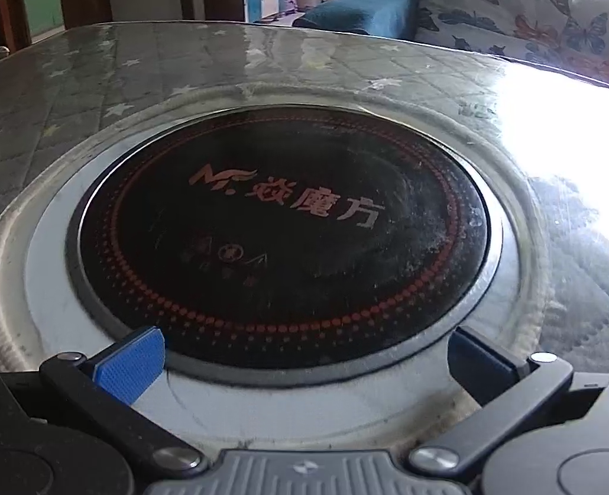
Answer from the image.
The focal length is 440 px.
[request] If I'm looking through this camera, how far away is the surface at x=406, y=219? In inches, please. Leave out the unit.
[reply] 9
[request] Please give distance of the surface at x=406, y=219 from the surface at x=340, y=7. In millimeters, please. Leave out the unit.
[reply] 1160
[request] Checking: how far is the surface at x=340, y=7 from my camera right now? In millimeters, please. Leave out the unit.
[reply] 1157
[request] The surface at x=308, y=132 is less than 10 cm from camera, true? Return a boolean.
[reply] false
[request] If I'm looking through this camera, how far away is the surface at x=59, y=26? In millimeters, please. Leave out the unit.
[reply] 3324
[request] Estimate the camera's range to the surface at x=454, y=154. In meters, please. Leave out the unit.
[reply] 0.28
